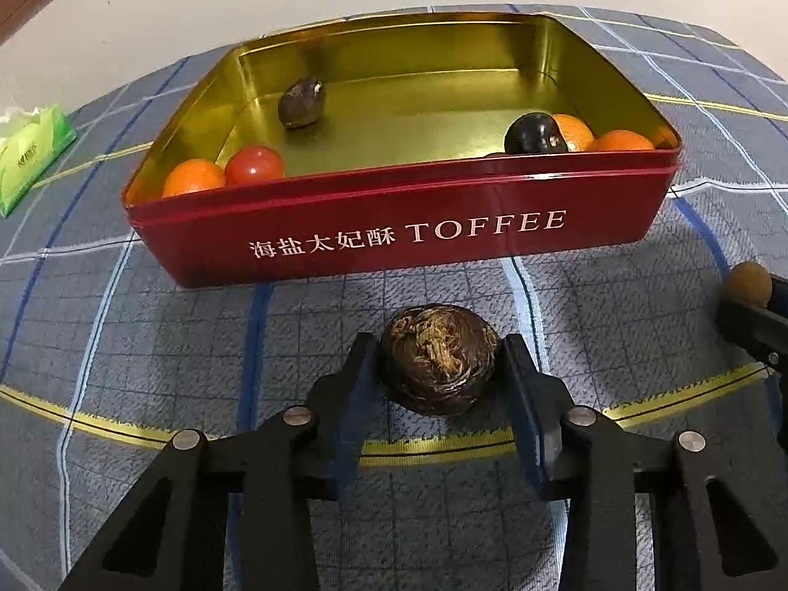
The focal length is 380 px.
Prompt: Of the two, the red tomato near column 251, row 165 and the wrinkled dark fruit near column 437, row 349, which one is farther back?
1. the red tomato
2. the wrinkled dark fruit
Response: 1

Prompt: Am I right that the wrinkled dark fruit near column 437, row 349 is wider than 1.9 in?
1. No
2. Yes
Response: 1

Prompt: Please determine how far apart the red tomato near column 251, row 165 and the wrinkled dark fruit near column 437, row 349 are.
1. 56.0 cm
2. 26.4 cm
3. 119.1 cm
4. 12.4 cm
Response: 4

